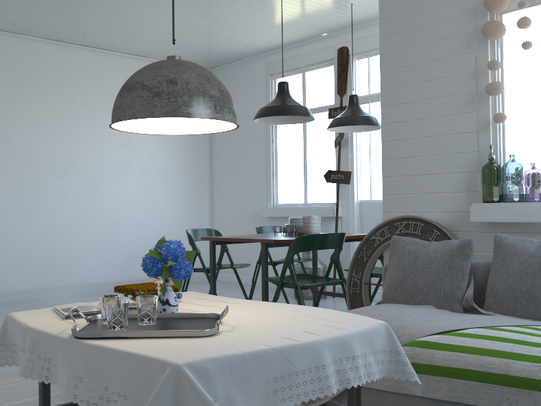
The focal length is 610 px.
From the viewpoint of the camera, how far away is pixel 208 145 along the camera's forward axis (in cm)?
1054

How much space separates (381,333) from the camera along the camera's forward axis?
8.63 feet

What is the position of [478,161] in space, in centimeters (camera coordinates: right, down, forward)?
(153, -31, 455)

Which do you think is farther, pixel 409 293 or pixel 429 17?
pixel 429 17

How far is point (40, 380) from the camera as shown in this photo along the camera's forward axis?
2480mm

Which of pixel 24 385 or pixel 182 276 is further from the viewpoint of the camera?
pixel 24 385

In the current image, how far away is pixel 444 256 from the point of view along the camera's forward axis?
4085mm

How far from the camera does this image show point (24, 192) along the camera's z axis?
8254mm

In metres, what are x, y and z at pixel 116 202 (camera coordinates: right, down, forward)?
(-2.37, 0.00, 9.26)

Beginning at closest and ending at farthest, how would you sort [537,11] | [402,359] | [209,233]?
[402,359] < [537,11] < [209,233]

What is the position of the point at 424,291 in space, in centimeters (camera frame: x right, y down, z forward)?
(102, 58, 407)

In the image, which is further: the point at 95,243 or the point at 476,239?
the point at 95,243

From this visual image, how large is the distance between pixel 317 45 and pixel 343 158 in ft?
5.66

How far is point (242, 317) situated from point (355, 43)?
6.27 metres

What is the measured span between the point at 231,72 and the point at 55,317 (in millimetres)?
7879

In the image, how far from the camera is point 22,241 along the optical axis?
8.23 metres

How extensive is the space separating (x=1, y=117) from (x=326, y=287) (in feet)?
16.6

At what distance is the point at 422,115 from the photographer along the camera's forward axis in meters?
4.88

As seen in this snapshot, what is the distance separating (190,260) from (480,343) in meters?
1.55

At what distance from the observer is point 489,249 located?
4.49m

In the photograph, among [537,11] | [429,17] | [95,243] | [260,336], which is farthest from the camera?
[95,243]

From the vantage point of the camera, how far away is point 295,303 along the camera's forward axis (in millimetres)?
7787

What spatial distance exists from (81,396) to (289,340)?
2.63 ft
